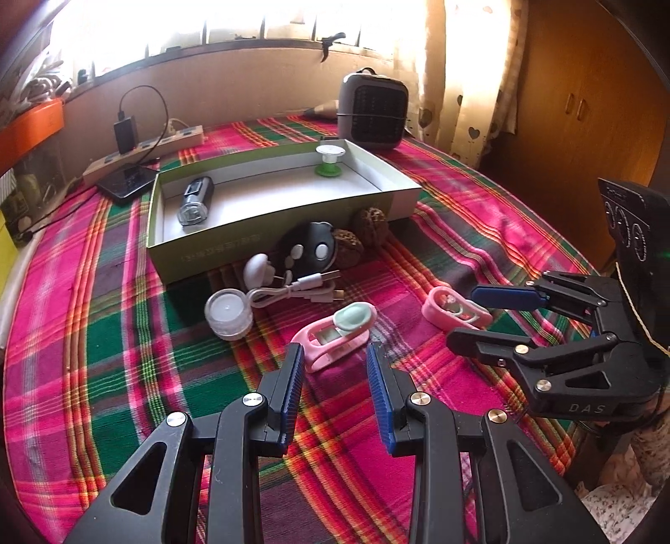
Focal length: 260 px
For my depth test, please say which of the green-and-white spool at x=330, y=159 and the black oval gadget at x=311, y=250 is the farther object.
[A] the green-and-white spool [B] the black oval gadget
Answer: [A]
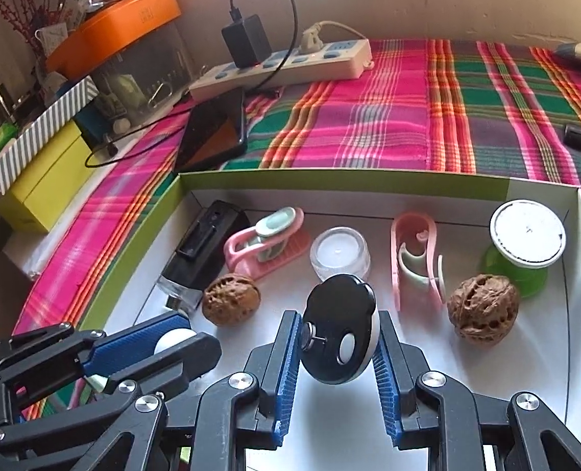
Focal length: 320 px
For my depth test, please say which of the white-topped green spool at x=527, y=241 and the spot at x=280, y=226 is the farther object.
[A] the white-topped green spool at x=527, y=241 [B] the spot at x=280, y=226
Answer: [B]
